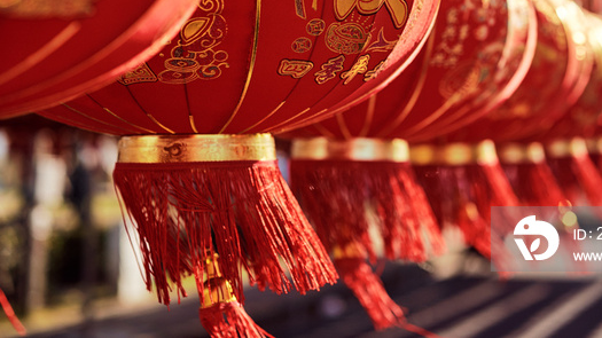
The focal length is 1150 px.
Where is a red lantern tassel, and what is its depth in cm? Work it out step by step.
Location: (217, 214)
Opposite edges: (118, 162), (334, 281)
Apparent size = sqrt((334 - 118)^2 + (281 - 162)^2) = 247 px
Actual size: about 21.4 cm
Depth = focal length * actual size / apparent size = 1150 * 21.4 / 247 = 99.6 cm
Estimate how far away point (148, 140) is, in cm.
100.4
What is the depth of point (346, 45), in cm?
93.5
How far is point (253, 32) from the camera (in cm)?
90.1
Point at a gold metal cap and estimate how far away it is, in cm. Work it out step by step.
Location: (196, 148)
Opposite edges: (118, 149), (275, 147)
Apparent size = sqrt((275 - 118)^2 + (149 - 147)^2) = 157 px
Actual size: about 13.7 cm
Depth = focal length * actual size / apparent size = 1150 * 13.7 / 157 = 100.4 cm
